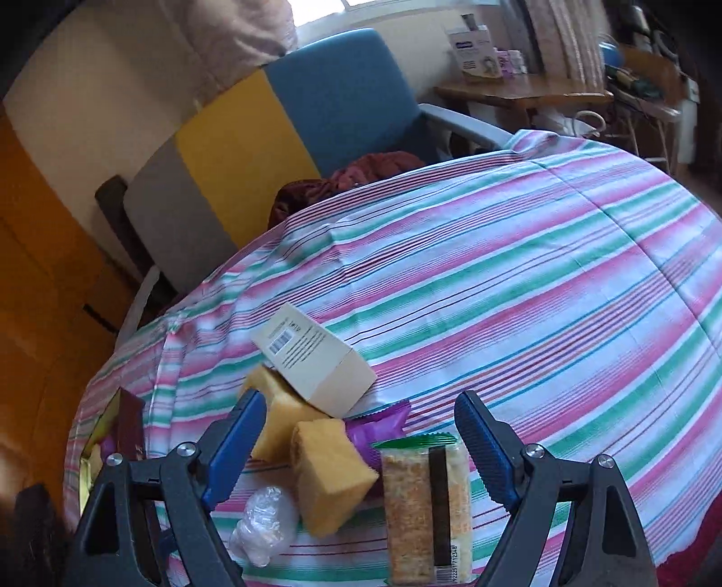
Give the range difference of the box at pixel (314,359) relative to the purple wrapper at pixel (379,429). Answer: about 2.8 centimetres
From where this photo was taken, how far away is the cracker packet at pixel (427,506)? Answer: about 12.6 centimetres
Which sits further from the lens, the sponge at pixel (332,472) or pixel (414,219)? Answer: pixel (414,219)
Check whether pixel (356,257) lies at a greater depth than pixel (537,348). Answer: yep
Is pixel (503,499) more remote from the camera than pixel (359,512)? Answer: nope
